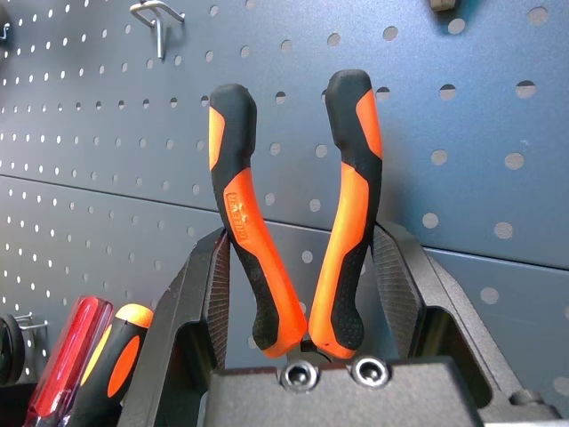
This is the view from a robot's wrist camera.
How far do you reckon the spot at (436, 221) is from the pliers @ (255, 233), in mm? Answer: 80
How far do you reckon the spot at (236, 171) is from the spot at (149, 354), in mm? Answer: 68
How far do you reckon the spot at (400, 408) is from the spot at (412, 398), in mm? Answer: 3
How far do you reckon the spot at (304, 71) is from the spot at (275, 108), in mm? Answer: 25
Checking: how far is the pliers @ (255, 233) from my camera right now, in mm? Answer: 129
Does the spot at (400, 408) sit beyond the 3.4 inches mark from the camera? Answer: no
